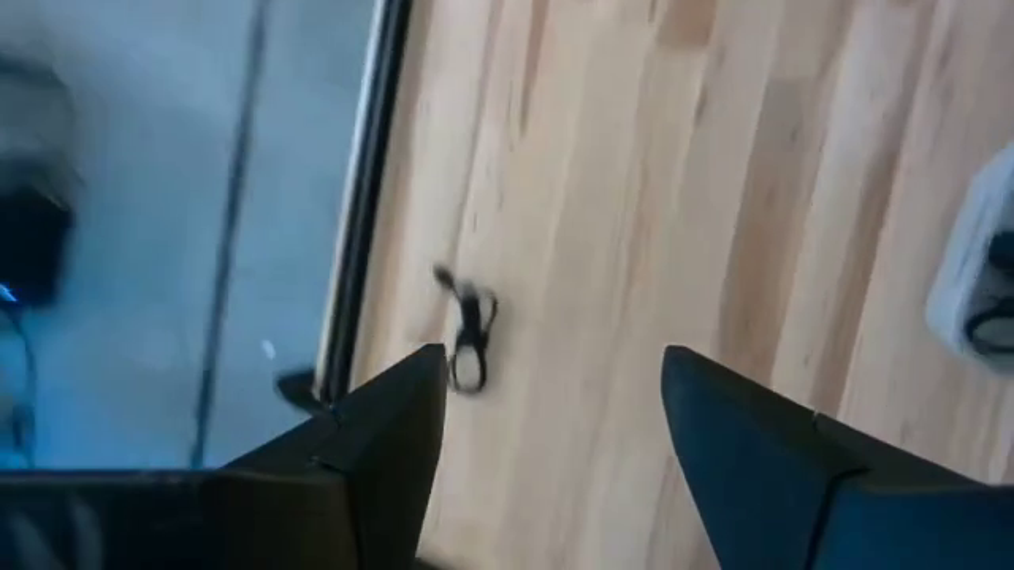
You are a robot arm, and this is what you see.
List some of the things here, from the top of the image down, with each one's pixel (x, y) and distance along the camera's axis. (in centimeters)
1. white plastic container: [965, 285], 30.7 cm
2. black cable: [474, 333], 45.5 cm

